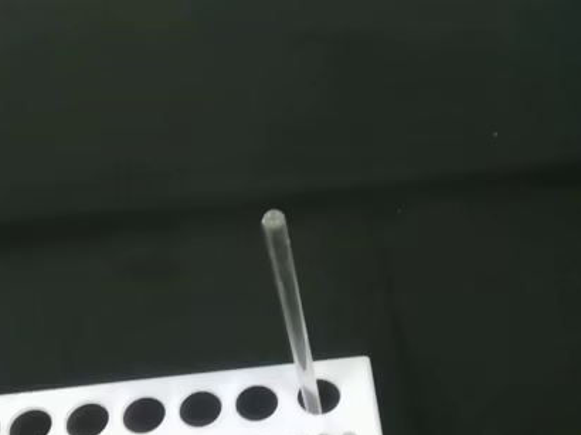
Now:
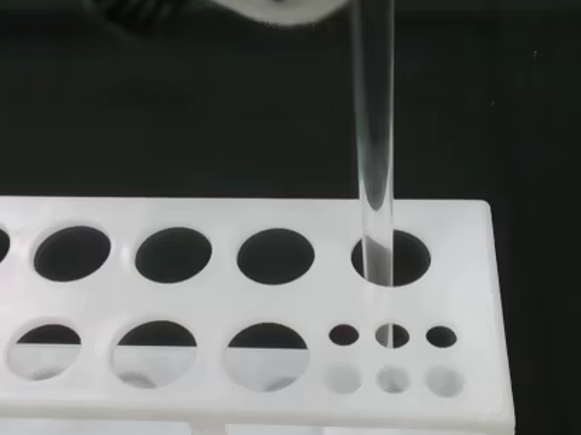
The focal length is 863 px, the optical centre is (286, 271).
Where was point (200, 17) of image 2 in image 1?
[172, 204]
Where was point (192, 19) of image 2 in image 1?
[166, 206]
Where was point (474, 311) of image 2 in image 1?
[365, 422]
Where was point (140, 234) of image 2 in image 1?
[180, 399]
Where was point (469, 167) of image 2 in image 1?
[364, 299]
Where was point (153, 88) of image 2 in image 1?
[149, 263]
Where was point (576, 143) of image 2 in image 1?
[429, 274]
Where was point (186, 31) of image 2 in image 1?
[164, 216]
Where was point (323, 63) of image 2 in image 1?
[261, 231]
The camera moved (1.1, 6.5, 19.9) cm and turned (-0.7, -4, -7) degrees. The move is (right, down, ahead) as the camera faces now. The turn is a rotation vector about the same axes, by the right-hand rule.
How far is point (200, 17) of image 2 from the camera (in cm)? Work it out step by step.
Match in image 1: (172, 204)
Lens distortion: small
Corrected for the turn = (172, 204) rotated by (0.7, 4, 7) degrees = (242, 184)
Disparity in y = 184 − 17 = 167 px
Pixels from centre = 184 − 271 = -87 px
Depth = (focal length × move down − pixels from centre × move ahead) ÷ disparity = (863 × 6.5 − (-87) × 19.9) ÷ 167 = (5609.5 − (-1731.3)) ÷ 167 = 7340.8 ÷ 167 = 44.0 cm
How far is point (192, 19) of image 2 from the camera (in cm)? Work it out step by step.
Match in image 1: (166, 206)
Lens distortion: small
Corrected for the turn = (166, 206) rotated by (0.7, 4, 7) degrees = (236, 185)
Disparity in y = 185 − 19 = 166 px
Pixels from centre = 185 − 271 = -86 px
Depth = (focal length × move down − pixels from centre × move ahead) ÷ disparity = (863 × 6.5 − (-86) × 19.9) ÷ 166 = (5609.5 − (-1711.4)) ÷ 166 = 7320.9 ÷ 166 = 44.1 cm
